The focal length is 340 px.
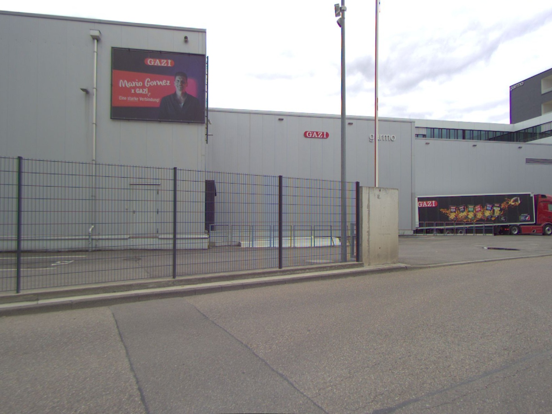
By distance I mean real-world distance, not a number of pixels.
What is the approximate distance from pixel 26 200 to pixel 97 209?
9.05ft

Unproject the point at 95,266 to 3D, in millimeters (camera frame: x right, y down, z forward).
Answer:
(-4743, 1514, 8694)

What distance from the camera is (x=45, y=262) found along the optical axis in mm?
10656

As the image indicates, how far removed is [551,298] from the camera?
20.6ft

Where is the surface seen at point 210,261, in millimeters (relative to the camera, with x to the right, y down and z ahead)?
(-1873, 1497, 9618)

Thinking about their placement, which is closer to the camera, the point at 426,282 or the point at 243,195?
the point at 426,282

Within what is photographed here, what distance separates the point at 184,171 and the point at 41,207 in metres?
5.98

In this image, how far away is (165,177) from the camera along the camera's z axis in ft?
48.1

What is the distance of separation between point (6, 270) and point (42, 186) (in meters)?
6.50

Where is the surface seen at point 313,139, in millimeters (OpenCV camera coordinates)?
(3056, -5371, 28185)

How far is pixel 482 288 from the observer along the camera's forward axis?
6779 millimetres

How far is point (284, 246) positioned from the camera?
15.1 m

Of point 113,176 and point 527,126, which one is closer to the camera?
point 113,176

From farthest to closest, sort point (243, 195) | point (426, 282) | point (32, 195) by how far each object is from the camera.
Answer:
point (243, 195) > point (32, 195) > point (426, 282)

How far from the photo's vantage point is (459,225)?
32.5m

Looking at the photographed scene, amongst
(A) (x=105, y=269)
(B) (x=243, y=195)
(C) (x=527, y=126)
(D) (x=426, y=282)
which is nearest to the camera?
(D) (x=426, y=282)

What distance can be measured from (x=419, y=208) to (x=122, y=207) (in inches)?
1037

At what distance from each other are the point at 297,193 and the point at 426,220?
12857 millimetres

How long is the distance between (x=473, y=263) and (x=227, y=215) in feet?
62.0

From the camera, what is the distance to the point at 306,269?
26.7 ft

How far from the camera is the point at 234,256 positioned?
1123cm

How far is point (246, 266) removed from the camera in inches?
331

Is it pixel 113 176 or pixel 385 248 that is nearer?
pixel 385 248
